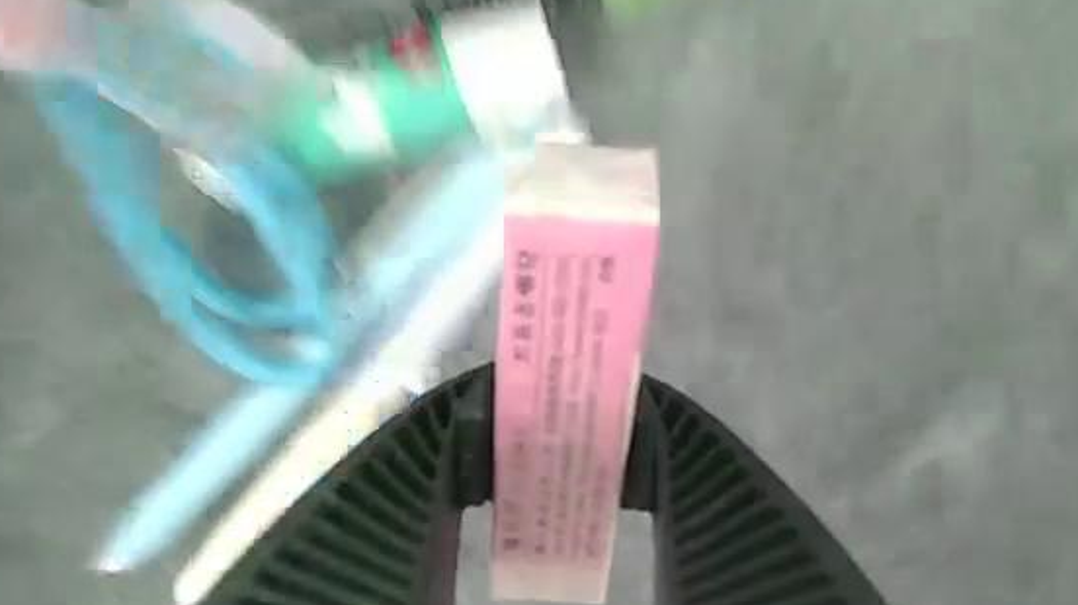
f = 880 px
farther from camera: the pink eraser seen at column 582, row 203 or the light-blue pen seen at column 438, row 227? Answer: the light-blue pen
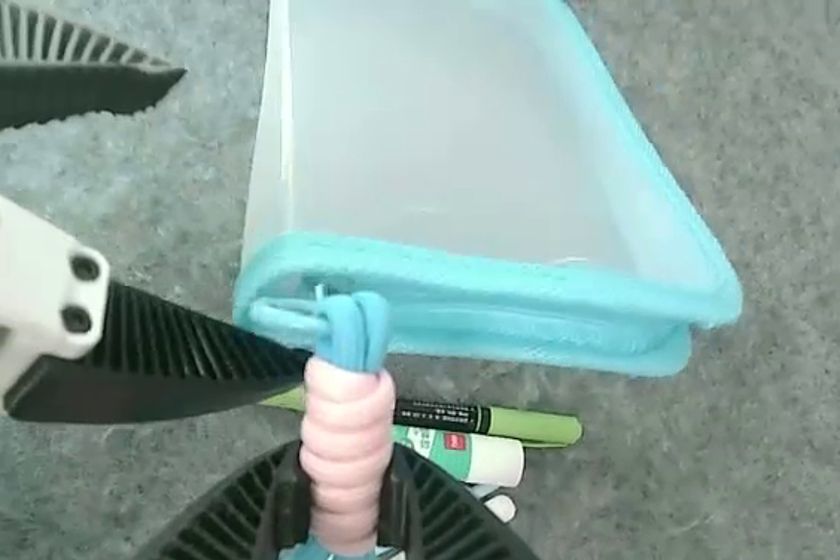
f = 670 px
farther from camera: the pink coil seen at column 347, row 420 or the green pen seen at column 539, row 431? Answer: the green pen
